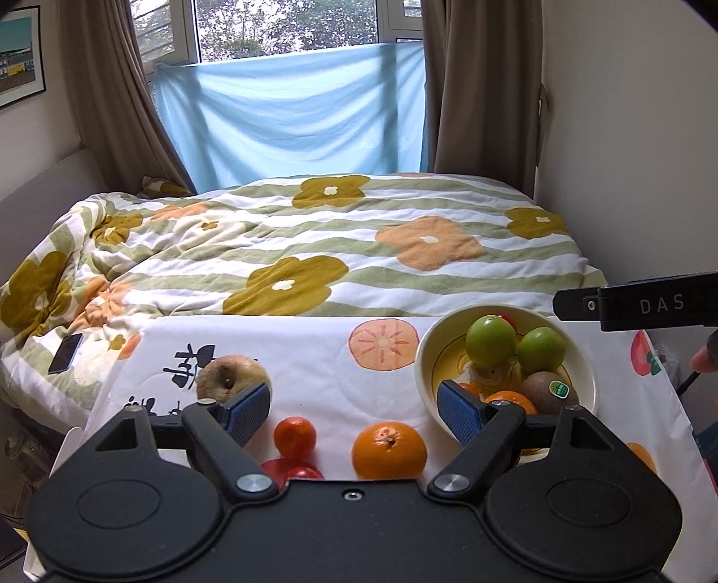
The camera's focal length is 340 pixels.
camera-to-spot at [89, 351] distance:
64.4 cm
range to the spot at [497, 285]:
73.4 cm
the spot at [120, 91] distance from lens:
103.9 cm
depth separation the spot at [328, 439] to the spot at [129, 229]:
71.6 cm
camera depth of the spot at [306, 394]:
33.7 cm
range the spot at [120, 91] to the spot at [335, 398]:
173.0 cm
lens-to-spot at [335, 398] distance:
33.2 cm
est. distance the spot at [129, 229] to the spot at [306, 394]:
110.5 cm
